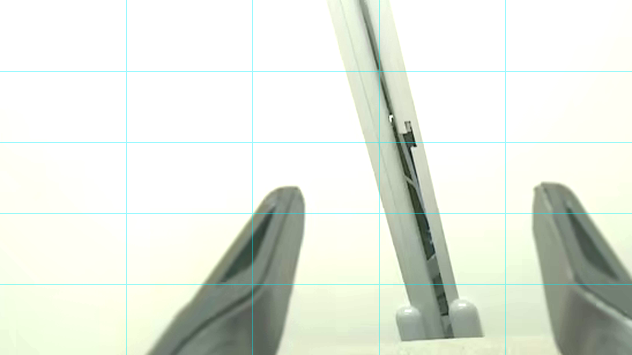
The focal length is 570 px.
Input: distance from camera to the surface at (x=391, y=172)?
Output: About 722 mm
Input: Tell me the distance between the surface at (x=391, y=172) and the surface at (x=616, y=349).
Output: About 655 mm
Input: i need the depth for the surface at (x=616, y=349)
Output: About 70 mm
